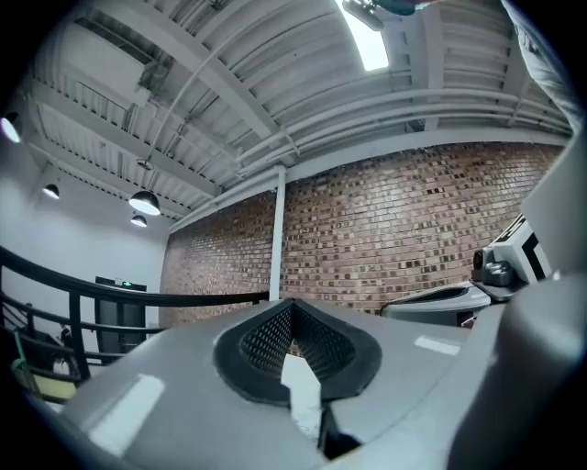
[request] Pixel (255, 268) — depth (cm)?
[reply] Somewhere near 170.1cm.
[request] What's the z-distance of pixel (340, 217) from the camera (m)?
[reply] It's 1.348m away.
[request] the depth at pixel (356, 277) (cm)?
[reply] Roughly 111.0cm from the viewpoint.
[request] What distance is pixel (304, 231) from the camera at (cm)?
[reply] I'd estimate 150.9cm.
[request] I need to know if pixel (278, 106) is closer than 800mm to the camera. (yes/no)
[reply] no
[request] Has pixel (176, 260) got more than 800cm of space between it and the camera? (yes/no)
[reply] no
